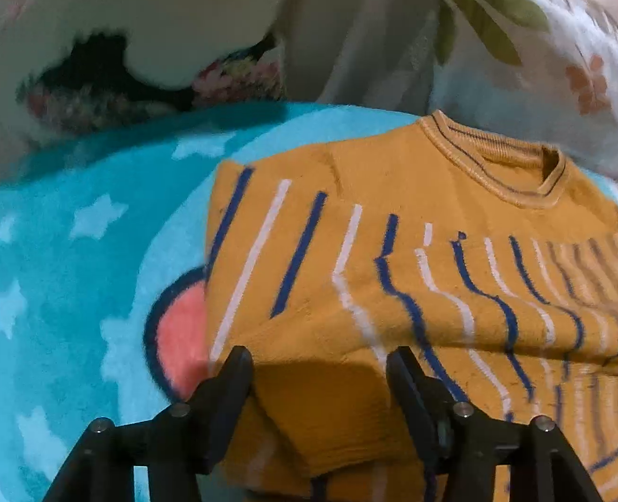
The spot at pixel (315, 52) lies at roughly 23.8 centimetres from the camera.
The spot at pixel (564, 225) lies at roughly 16.2 centimetres from the camera.
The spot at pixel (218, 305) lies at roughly 12.0 centimetres from the camera.
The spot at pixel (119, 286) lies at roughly 14.0 centimetres from the camera.
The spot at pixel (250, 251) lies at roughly 13.0 centimetres from the camera.
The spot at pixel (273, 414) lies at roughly 9.7 centimetres from the camera.
